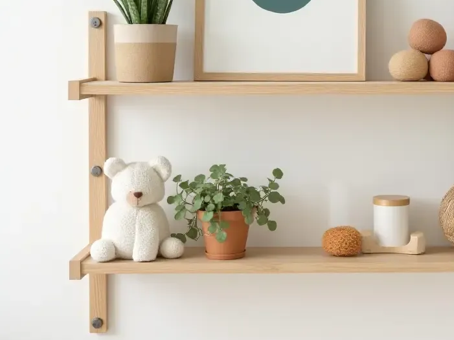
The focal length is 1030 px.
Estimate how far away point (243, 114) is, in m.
1.96
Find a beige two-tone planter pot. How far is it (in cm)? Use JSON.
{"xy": [145, 52], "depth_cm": 181.3}
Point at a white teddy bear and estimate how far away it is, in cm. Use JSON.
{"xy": [136, 213], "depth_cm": 184.1}
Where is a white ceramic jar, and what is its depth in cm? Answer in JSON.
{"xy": [391, 220], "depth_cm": 187.4}
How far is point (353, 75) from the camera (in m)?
1.91
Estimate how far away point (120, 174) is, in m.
1.85
